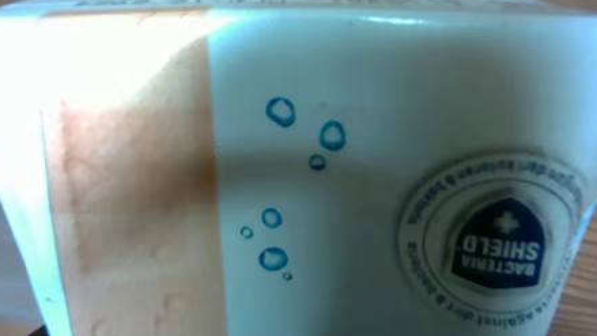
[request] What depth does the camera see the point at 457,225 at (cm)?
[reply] It's roughly 5.6 centimetres from the lens.
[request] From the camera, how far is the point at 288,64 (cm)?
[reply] Close to 5.0 centimetres.
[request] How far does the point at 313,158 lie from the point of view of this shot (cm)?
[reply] I'd say 5.4 centimetres.
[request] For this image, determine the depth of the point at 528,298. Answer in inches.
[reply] Its depth is about 2.3 inches.
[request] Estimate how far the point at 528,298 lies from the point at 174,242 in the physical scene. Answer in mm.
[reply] I get 47 millimetres.
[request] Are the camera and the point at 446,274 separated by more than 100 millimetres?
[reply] no
